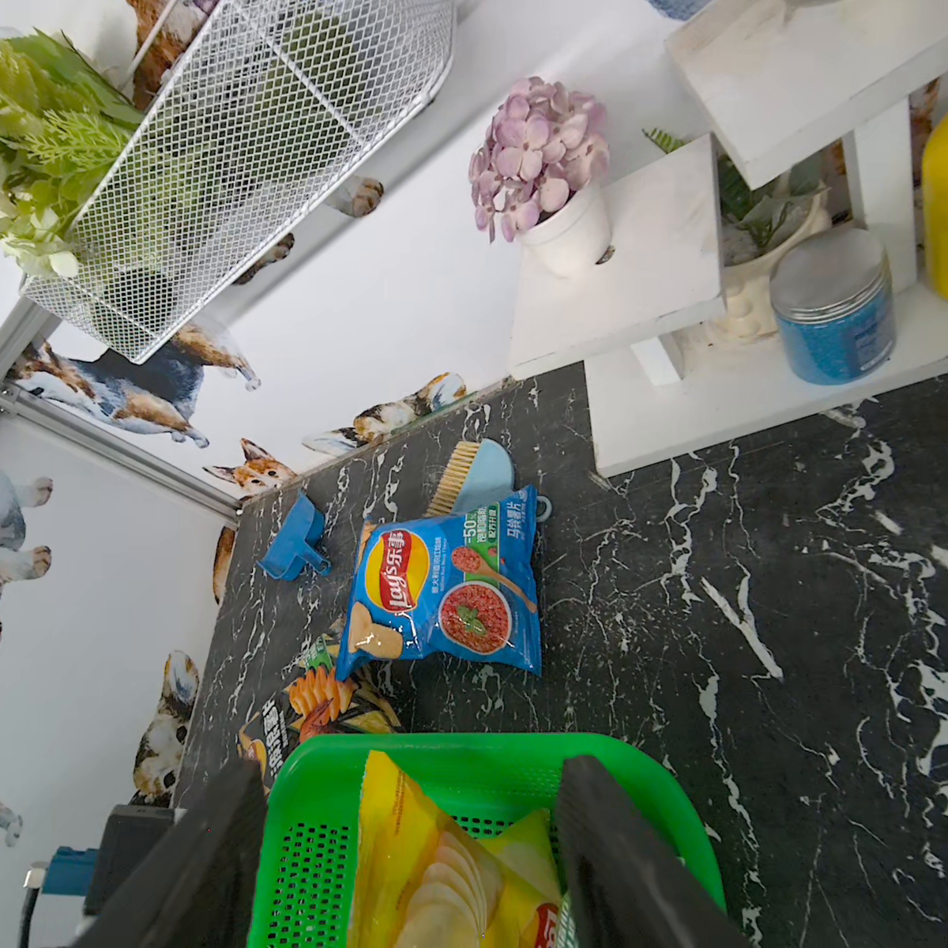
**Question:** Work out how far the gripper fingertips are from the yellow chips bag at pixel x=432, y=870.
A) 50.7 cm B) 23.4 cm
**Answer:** B) 23.4 cm

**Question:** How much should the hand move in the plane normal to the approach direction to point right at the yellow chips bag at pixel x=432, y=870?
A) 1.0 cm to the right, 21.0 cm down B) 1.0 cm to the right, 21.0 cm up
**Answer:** A) 1.0 cm to the right, 21.0 cm down

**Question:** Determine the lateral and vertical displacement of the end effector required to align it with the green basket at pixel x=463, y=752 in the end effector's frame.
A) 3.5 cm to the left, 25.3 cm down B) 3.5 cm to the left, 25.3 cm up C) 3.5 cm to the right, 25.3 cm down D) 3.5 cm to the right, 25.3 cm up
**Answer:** C) 3.5 cm to the right, 25.3 cm down

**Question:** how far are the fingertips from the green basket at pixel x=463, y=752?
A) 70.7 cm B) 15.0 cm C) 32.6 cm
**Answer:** C) 32.6 cm

